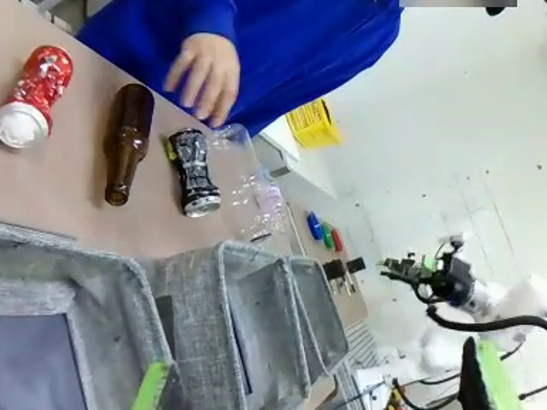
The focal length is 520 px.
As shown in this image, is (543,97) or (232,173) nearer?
(232,173)

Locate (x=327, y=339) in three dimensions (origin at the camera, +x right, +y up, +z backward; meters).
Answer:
(0.115, -0.291, -1.082)

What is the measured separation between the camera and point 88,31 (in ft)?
2.847

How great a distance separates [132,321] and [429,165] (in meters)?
3.398

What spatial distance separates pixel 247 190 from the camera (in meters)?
1.062

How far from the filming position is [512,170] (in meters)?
3.360

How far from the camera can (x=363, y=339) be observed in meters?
2.613

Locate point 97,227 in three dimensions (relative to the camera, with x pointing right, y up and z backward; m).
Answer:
(-0.187, -0.023, -0.525)

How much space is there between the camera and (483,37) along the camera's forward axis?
3.072 metres

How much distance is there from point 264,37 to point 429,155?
2916 millimetres

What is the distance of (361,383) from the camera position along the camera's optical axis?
202.7cm

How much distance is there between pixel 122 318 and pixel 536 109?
3.645 m

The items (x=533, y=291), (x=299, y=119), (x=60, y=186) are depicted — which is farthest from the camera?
(x=299, y=119)

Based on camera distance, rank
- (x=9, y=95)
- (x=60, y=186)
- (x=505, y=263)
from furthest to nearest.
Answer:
1. (x=505, y=263)
2. (x=60, y=186)
3. (x=9, y=95)

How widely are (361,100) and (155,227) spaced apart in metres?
3.183

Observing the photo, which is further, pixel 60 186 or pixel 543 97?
pixel 543 97

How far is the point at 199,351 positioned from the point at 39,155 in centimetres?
24.7

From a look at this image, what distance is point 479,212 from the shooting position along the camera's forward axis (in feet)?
11.164

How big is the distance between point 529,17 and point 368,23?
260.4 cm

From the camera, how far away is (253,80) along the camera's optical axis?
3.134 ft

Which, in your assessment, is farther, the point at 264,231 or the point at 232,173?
the point at 232,173

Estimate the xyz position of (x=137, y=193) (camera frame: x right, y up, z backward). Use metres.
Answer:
(-0.173, 0.015, -0.637)

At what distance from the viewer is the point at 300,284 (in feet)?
3.663
